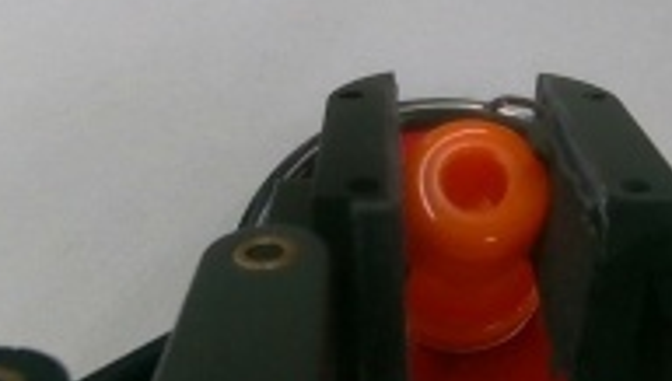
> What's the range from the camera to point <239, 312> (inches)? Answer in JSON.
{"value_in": 2.6}
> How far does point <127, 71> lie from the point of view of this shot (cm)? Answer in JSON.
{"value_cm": 15.8}
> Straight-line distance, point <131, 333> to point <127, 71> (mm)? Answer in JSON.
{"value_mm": 56}
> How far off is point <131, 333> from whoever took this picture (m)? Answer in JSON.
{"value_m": 0.130}
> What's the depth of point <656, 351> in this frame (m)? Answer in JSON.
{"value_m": 0.077}
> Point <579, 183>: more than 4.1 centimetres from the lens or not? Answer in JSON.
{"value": true}
